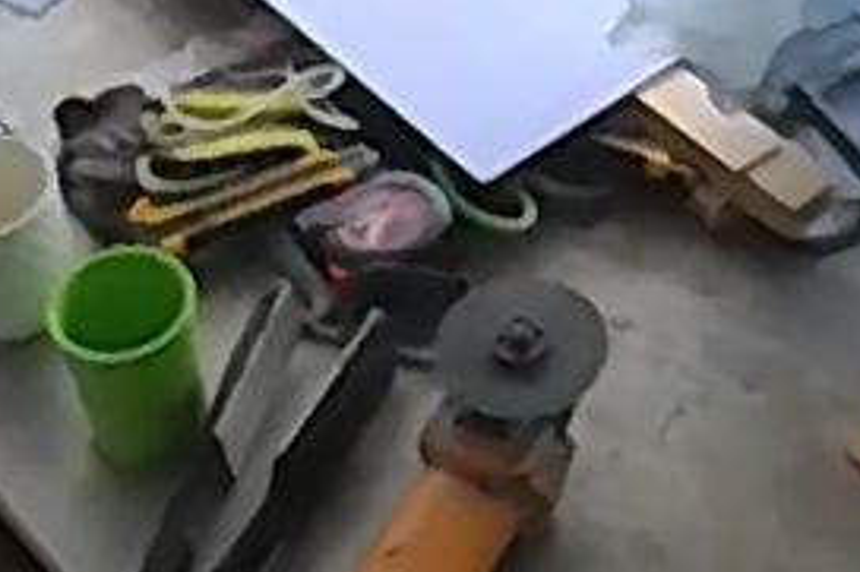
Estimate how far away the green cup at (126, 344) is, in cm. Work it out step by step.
Edges: (125, 245), (125, 470)
Physical size ≈ 12.1 cm
Size in pixels = 470 - 245 = 225 px
Focal length ≈ 1830 px
Distance = focal length · physical size / size in pixels = 1830 · 12.1 / 225 = 98.4 cm
